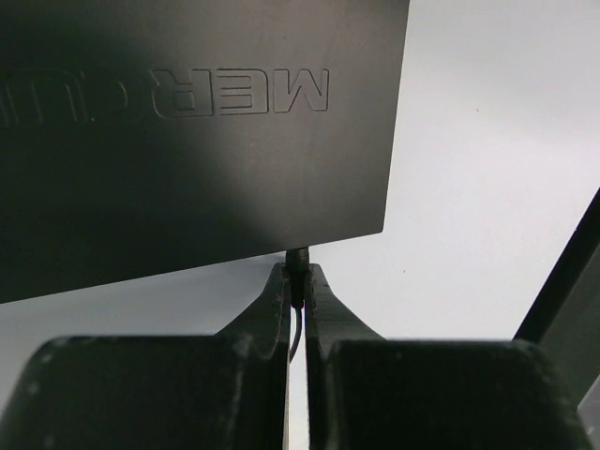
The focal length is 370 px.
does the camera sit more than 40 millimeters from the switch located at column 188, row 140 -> yes
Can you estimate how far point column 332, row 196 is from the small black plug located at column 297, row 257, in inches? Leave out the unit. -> 1.0
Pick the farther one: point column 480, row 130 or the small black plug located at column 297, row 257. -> point column 480, row 130
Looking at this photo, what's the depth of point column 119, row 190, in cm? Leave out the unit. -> 9.1
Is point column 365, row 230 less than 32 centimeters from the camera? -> yes
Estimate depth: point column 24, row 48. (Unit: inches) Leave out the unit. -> 2.9
